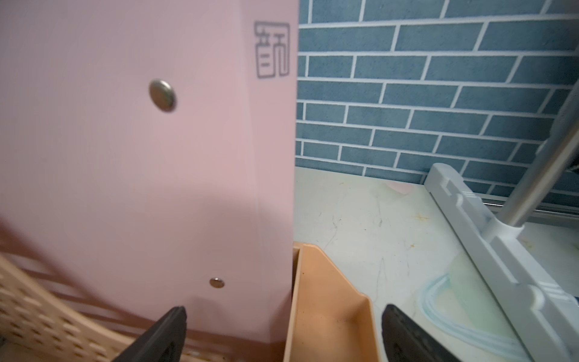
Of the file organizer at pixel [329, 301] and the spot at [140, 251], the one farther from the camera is the file organizer at pixel [329, 301].
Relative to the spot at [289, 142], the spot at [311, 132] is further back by 39.6 cm.
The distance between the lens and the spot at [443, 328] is 19.9 cm.
